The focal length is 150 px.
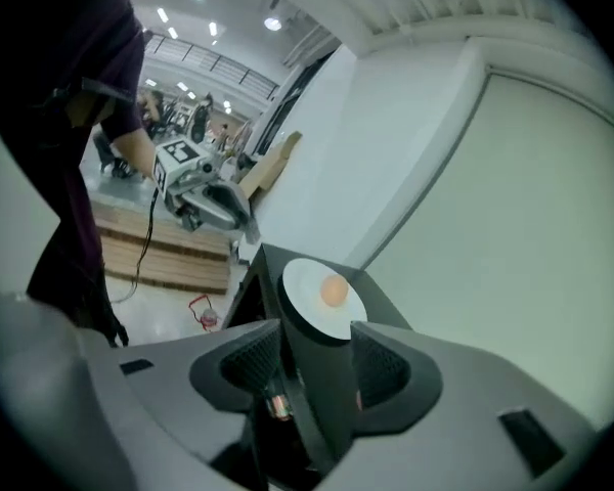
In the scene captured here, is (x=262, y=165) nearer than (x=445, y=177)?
No

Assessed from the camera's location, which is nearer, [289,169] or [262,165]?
[289,169]

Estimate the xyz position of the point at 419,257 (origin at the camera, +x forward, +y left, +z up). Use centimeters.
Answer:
(58.8, -49.1, -5.4)

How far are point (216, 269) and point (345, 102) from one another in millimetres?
1803

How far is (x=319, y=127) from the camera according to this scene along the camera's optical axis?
3.882 ft

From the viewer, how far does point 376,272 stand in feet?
2.38

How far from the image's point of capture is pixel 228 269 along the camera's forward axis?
1.36m

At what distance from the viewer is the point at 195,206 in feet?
0.62

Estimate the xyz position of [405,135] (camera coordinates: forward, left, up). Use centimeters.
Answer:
(55.5, -46.2, 51.9)

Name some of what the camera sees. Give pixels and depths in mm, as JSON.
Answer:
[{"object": "plate", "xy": [307, 304], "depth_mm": 206}]

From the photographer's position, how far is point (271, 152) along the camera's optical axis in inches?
72.42

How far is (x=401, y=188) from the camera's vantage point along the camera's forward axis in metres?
0.56

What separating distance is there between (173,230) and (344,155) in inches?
61.09

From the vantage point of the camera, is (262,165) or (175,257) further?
(262,165)

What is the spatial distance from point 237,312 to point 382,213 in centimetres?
62.7

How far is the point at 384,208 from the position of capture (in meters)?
0.60

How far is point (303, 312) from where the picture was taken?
0.19m

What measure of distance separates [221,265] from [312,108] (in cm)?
194.0
